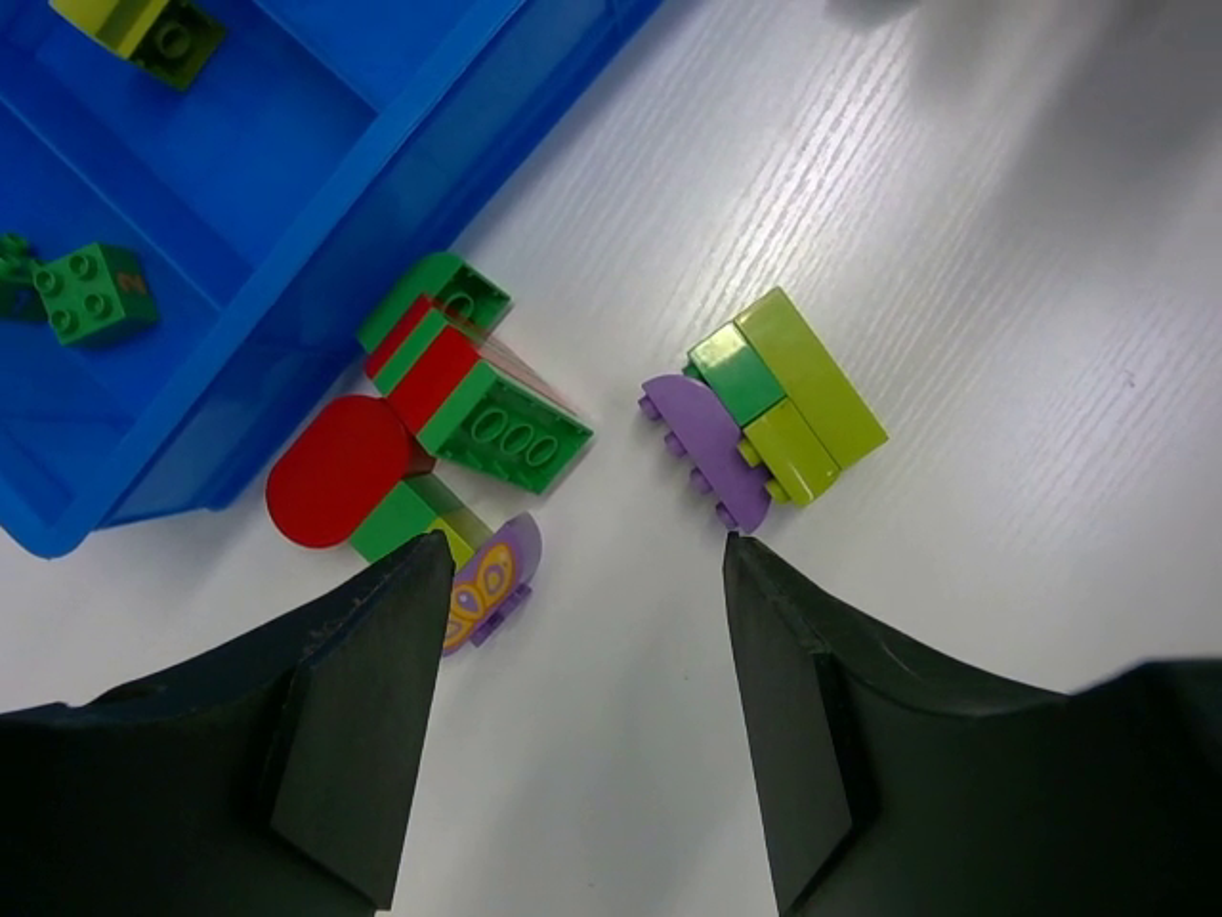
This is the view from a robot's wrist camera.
Operator: To hide the small green studded brick at column 96, row 291, which half of the photo should you cover, the left or right?
Robot: left
Operator: From the camera's view, which side of the small green studded brick at column 96, row 291 should I push, right or left, to slide it toward the yellow-green brick at column 783, row 444?
Robot: left
Operator: Which side of the yellow-green brick at column 783, row 444, left or right from the camera's view, can a gripper come in from sideways with no risk of bumping the lime brick at column 493, row 428?
Robot: right
